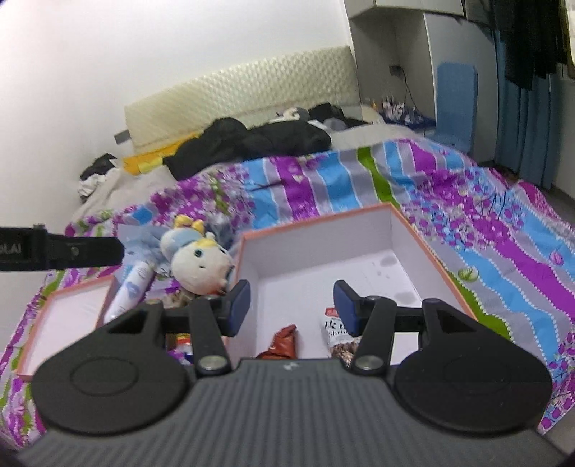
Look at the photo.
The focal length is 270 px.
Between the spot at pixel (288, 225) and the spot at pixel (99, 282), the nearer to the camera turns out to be the spot at pixel (288, 225).
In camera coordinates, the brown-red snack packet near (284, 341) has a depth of 15.2 inches.
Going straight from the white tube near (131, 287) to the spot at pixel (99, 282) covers 8.1 inches.
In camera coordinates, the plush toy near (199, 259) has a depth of 20.0 inches.
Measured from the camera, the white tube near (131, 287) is 21.9 inches away.
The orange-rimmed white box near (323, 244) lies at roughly 21.8 inches from the camera.
